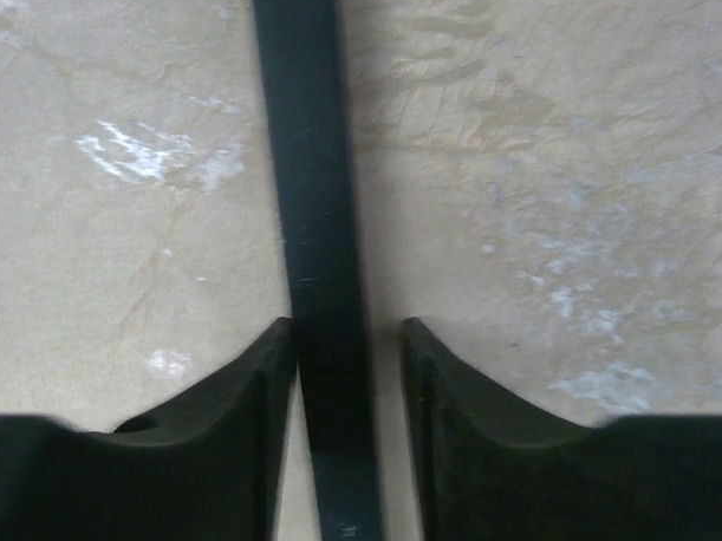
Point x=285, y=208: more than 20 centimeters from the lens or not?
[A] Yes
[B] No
B
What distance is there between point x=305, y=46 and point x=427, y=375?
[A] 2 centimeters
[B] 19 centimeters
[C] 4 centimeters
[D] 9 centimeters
D
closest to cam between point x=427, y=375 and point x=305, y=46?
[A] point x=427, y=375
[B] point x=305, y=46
A
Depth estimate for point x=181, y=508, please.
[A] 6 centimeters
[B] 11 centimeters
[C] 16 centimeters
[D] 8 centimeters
A
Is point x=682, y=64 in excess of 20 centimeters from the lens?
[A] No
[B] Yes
A
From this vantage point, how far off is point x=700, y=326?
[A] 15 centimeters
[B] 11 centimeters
A
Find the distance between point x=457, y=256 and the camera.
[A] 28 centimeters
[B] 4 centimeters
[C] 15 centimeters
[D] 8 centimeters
C
